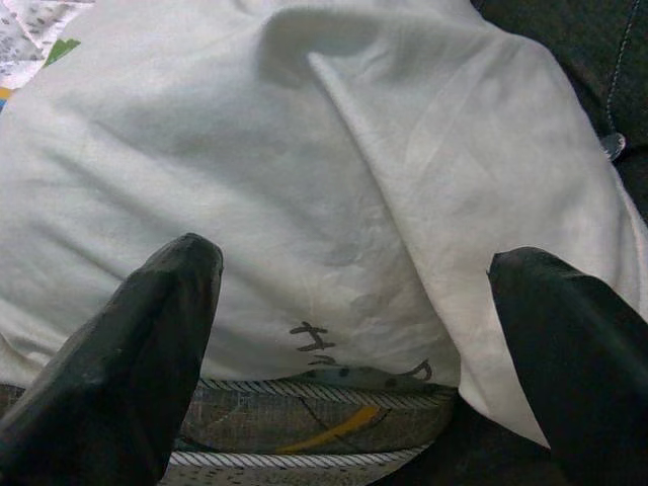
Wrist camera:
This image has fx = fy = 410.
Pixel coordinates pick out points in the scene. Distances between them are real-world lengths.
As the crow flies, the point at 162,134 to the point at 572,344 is 147 millimeters.
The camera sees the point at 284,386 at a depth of 247 millimeters.
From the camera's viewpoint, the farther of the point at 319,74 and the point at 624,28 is the point at 624,28.
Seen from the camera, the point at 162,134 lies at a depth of 156 millimeters.
